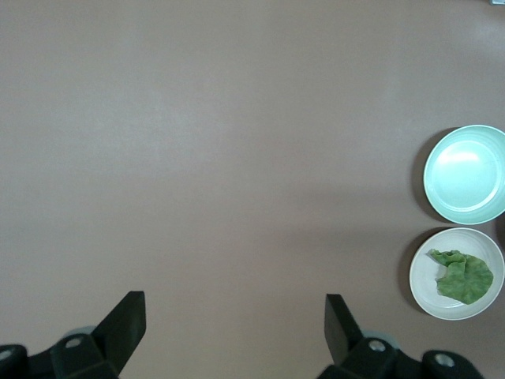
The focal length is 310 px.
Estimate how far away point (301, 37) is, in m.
0.60
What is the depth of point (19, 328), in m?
0.65
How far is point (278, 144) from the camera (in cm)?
61.6
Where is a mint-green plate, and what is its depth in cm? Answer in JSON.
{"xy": [465, 165], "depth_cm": 61.5}
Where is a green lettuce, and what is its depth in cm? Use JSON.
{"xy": [467, 280], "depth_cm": 63.5}
